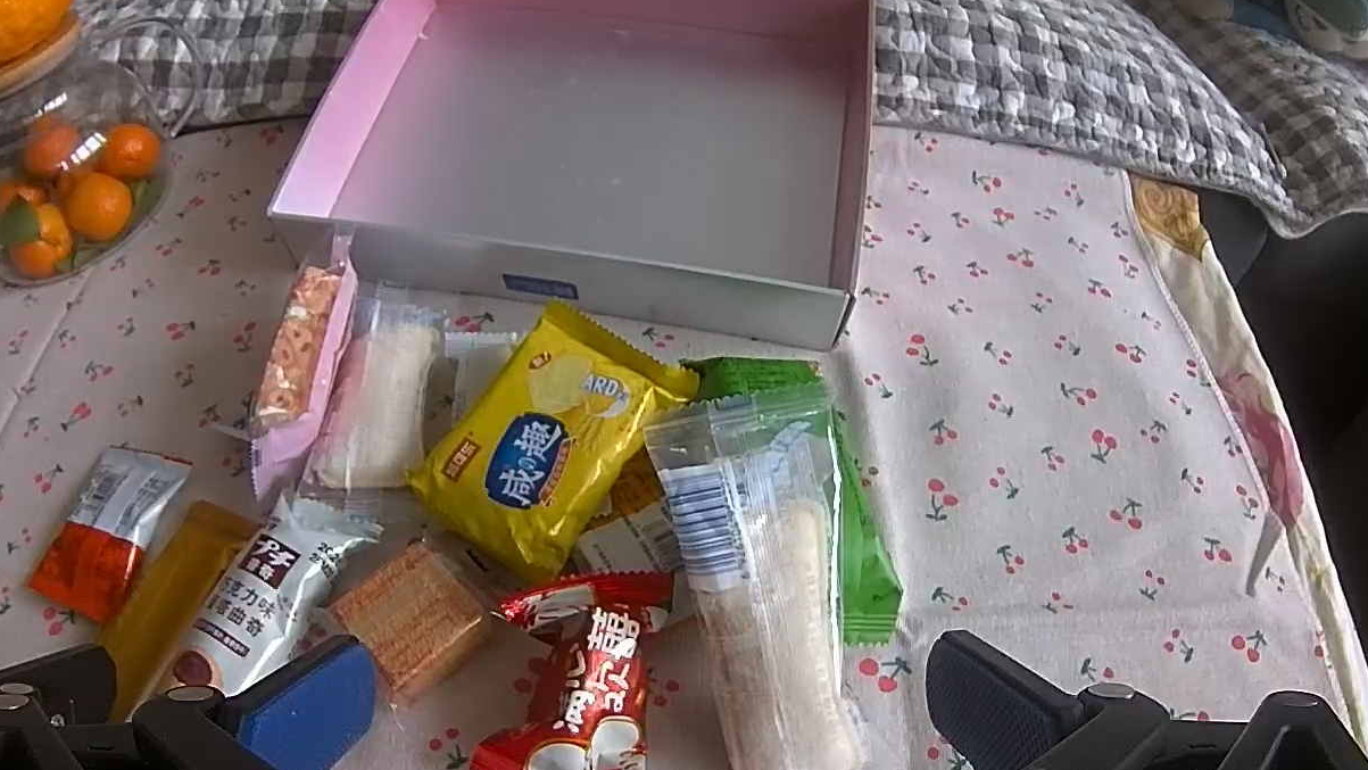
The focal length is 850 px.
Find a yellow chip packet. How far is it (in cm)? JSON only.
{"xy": [540, 447], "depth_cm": 27.5}
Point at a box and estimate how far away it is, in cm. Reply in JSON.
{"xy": [610, 134], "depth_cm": 40.5}
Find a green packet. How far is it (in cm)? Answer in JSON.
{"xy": [869, 586], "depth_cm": 24.9}
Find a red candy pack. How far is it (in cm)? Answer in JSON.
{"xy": [579, 740], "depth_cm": 22.5}
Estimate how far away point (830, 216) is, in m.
0.38
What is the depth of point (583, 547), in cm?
27.7
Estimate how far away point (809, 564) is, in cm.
22.5
